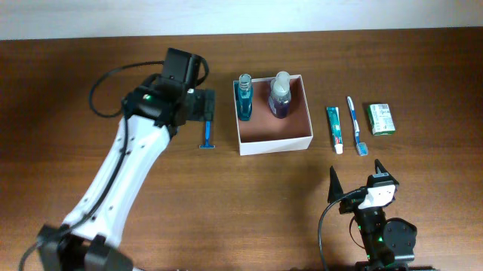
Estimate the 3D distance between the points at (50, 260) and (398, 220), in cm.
54.7
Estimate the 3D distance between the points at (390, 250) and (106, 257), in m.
0.47
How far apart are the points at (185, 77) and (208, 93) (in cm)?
14.6
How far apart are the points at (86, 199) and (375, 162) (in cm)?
59.6
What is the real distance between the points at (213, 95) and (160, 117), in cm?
23.7
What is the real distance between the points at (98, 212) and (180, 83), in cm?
23.6
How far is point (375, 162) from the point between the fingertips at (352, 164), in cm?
4.9
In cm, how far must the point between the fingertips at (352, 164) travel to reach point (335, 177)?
6.4
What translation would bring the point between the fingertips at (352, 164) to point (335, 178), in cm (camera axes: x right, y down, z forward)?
-4.9, 2.8, -3.7
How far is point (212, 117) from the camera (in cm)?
71.7
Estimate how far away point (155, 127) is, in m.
0.49
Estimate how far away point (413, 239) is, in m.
0.60
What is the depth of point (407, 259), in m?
0.59
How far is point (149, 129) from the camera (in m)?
0.48
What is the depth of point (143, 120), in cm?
49.1
